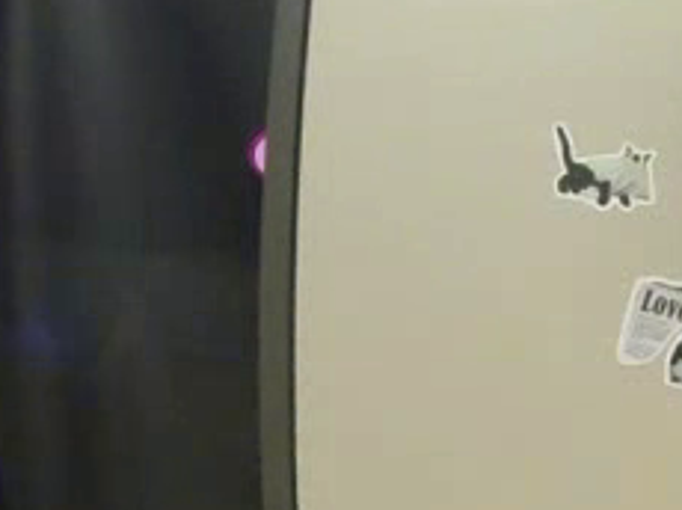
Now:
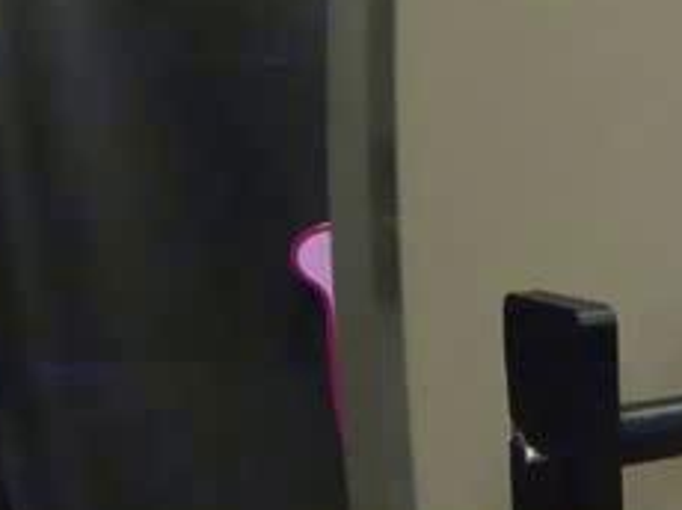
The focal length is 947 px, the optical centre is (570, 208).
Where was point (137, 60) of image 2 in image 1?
out of view
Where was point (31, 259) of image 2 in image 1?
[25, 152]
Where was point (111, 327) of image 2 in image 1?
[87, 214]
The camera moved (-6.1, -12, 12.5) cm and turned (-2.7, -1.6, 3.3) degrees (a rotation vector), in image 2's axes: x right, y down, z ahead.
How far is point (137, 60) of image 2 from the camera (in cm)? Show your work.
Match in image 1: out of view, so can't triangulate
Depth by eye ≈ 71.1 cm
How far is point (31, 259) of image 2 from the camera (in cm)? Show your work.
Match in image 1: (25, 152)
Lens distortion: too large to triangulate
Depth by eye ≈ 70.4 cm
